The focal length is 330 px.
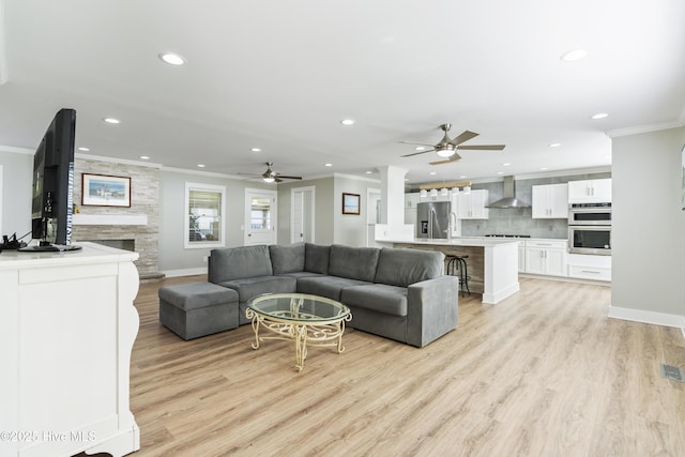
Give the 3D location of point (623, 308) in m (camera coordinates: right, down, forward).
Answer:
(3.61, 1.03, 4.22)

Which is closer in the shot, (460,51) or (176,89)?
(460,51)

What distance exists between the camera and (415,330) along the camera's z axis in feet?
10.5

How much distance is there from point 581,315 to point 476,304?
4.30 ft

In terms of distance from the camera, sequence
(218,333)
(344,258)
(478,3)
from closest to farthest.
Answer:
(478,3) → (218,333) → (344,258)

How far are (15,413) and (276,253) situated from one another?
3452 mm

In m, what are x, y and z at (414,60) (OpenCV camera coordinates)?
(0.54, -1.25, 2.44)

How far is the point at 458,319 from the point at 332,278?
1712mm

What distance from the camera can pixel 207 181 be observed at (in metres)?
7.81

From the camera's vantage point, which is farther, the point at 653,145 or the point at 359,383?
the point at 653,145

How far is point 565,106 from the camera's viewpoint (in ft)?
11.0

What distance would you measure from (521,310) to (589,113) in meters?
2.62

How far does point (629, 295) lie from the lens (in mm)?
4172

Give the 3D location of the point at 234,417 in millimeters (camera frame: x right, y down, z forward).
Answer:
(-666, 1173, 2033)

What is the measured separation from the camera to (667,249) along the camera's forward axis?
12.8ft

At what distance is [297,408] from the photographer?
2141mm

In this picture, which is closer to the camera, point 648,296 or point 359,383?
point 359,383

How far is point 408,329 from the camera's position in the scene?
10.7 feet

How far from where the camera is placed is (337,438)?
185 cm

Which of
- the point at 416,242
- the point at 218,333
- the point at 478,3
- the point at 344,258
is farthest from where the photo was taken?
the point at 416,242

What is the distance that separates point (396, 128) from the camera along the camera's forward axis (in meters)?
4.18

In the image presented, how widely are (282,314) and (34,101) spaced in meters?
3.27

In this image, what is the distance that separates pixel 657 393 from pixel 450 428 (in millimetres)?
1699
